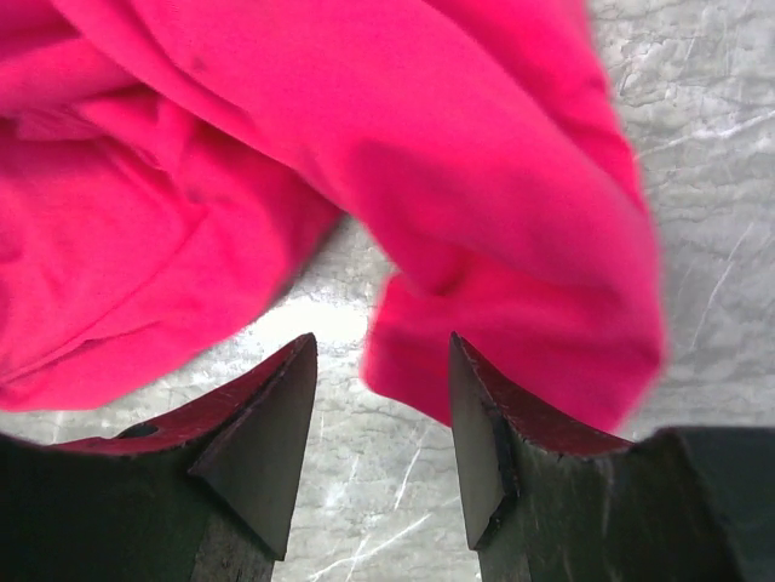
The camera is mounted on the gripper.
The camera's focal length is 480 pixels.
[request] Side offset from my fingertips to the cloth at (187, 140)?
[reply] left by 6.5 cm
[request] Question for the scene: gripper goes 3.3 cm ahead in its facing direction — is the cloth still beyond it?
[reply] yes
